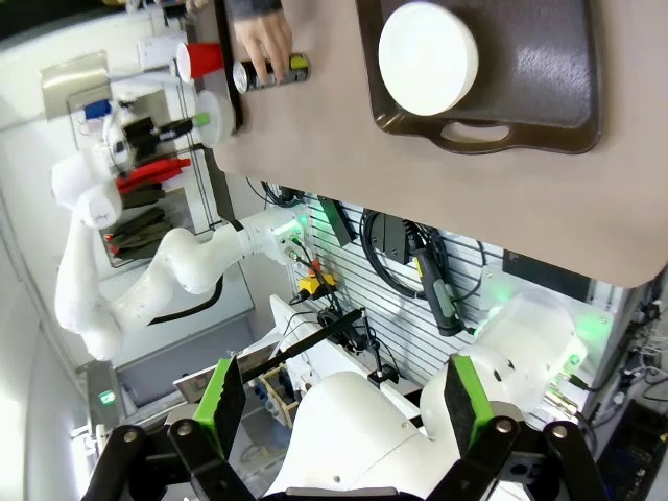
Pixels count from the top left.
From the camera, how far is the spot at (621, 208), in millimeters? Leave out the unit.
267
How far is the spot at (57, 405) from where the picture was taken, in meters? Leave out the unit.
2.828
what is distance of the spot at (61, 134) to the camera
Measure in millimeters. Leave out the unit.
2805
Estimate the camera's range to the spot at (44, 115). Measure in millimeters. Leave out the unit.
2624
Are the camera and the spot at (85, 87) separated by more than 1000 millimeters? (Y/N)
Y
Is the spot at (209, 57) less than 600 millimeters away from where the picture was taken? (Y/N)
N
